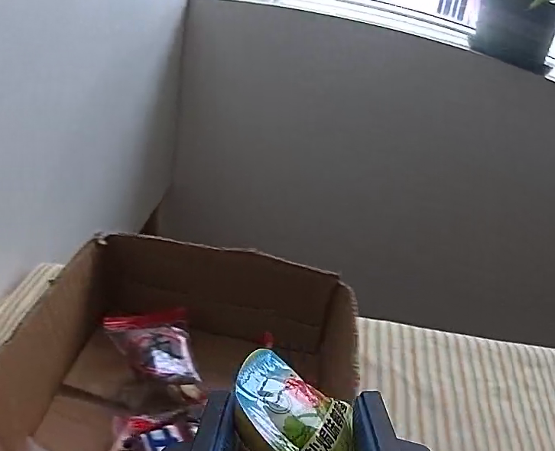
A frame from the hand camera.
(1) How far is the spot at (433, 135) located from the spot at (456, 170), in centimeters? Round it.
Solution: It comes to 7 centimeters.
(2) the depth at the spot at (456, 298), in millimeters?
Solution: Around 819 millimeters.
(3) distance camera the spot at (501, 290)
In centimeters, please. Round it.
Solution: I'd estimate 80 centimeters.
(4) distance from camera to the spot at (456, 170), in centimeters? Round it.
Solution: It's roughly 71 centimeters from the lens.
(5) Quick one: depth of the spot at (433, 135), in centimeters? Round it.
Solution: About 69 centimeters.
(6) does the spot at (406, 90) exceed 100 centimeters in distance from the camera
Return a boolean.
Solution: false
